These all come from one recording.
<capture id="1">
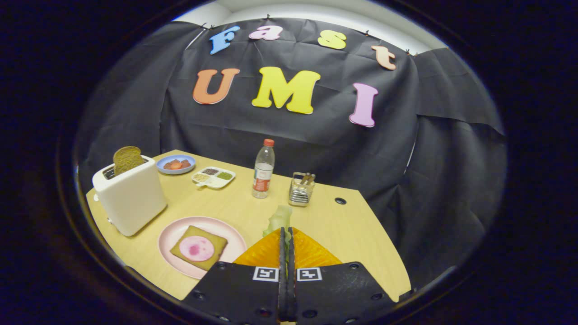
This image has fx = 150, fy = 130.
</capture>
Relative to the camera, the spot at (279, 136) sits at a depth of 0.800 m.
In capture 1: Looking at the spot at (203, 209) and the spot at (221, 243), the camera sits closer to the spot at (221, 243).
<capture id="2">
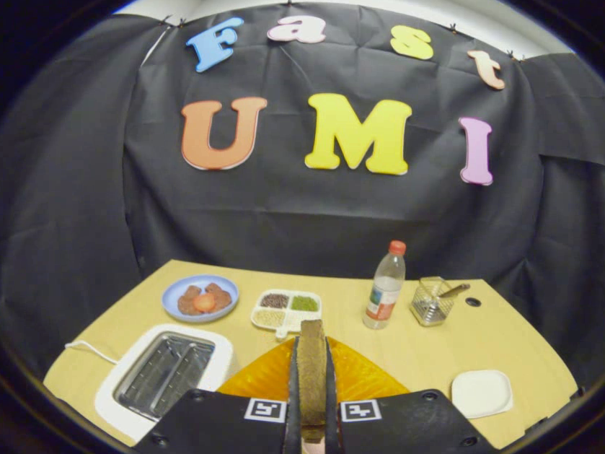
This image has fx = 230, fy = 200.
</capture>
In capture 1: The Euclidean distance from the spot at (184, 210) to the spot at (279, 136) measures 0.638 m.
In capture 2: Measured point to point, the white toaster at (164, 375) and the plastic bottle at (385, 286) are 0.425 m apart.
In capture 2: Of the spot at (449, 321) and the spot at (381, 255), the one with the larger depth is the spot at (381, 255).
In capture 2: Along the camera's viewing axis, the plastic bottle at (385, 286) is 0.428 m out.
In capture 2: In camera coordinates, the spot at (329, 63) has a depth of 0.630 m.
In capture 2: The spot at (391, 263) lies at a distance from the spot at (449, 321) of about 0.294 m.
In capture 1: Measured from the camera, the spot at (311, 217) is 0.461 m away.
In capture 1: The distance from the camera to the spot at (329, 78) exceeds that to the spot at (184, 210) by 0.363 m.
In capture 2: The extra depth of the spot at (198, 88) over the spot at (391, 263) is 0.244 m.
